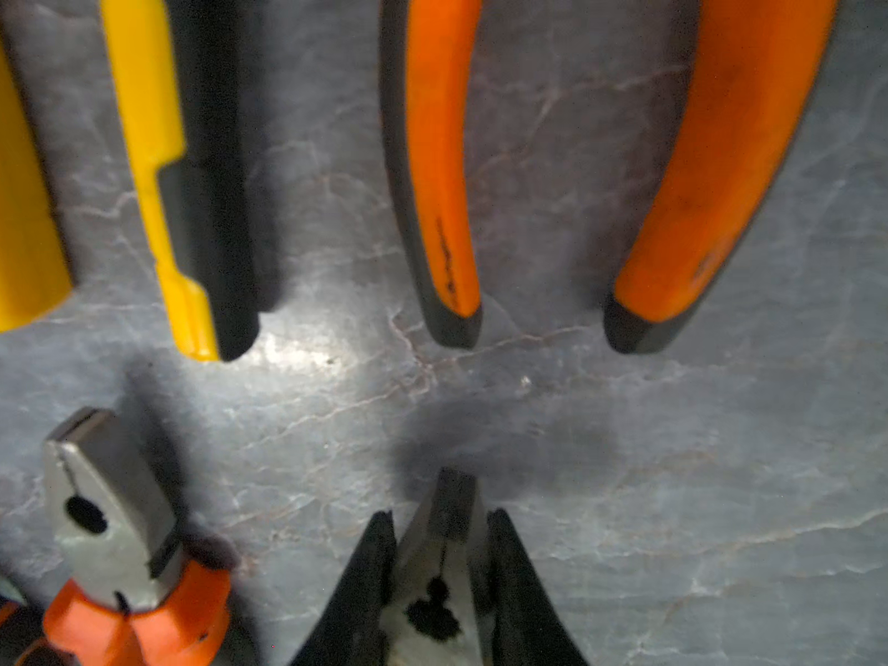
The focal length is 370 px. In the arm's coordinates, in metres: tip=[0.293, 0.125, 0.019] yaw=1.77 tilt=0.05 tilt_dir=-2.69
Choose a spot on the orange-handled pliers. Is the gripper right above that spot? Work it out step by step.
Orange-handled pliers: at (761, 40)
Going straight down, the gripper lands at: (435, 501)
Offset right in the image: about 0.040 m
Offset up in the image: about 0.096 m
Image right, in the arm's axes = (cos(yaw), sin(yaw)) = (cos(1.77), sin(1.77)) = (-0.198, 0.980)
Image up, in the arm's axes = (-sin(yaw), cos(yaw)) = (-0.980, -0.198)
Move = offset right * image right + offset up * image up = 0.040 * (-0.198, 0.980) + 0.096 * (-0.980, -0.198) = (-0.102, 0.020) m
Target = tip + move = (0.293, 0.125) + (-0.102, 0.020) = (0.191, 0.145) m
Distance to move = sqrt((-0.102)^2 + 0.020^2) = 0.104 m
Lined up (within 0.02 m)? 0.104 >= 0.02, so no
